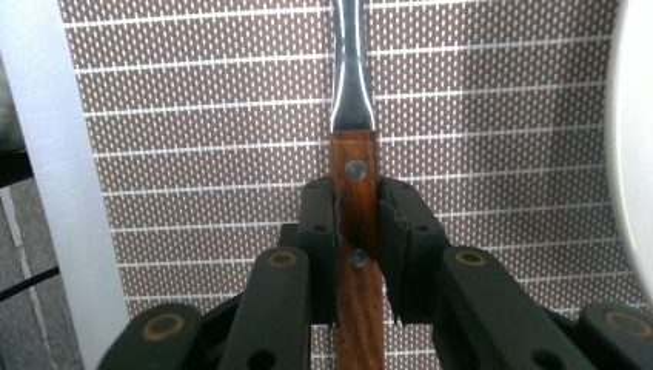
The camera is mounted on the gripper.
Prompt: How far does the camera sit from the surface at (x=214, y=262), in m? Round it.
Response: 0.12 meters

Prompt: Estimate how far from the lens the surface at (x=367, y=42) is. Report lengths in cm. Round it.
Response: 10 centimeters

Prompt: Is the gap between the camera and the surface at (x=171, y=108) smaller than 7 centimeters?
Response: no

